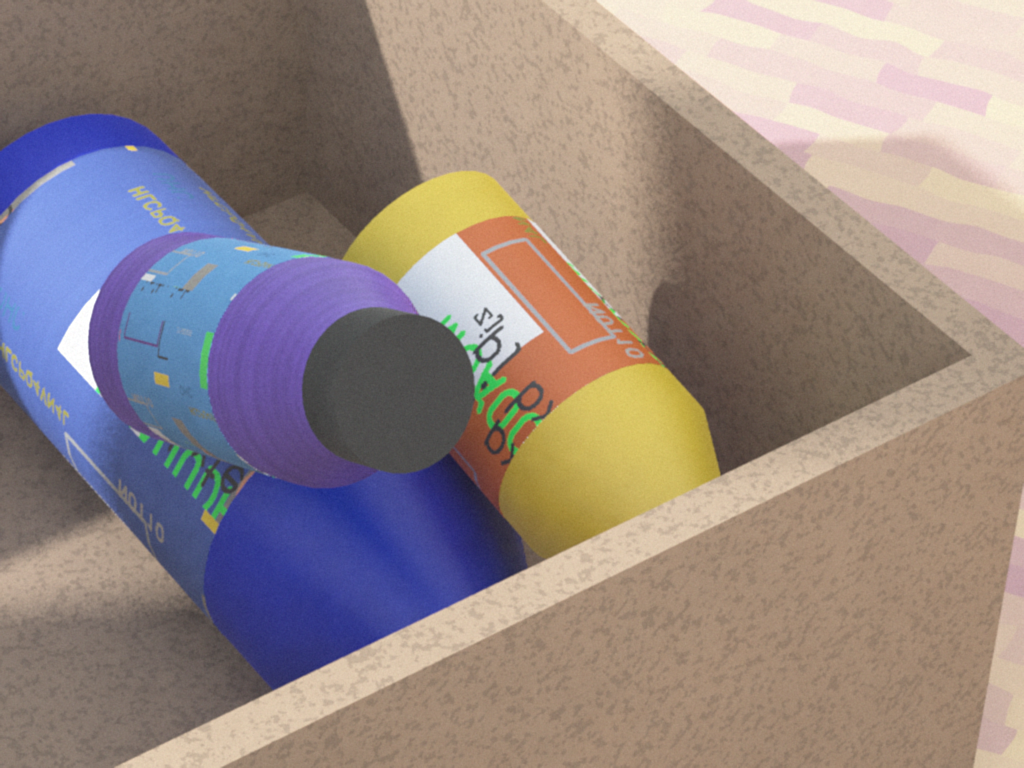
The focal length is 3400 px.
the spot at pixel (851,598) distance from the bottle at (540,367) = 7.8 cm
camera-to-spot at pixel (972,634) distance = 70.6 cm
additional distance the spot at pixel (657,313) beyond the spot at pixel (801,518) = 11.7 cm
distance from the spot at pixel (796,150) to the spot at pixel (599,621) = 31.3 cm
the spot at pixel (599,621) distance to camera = 62.1 cm
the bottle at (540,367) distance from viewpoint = 68.7 cm
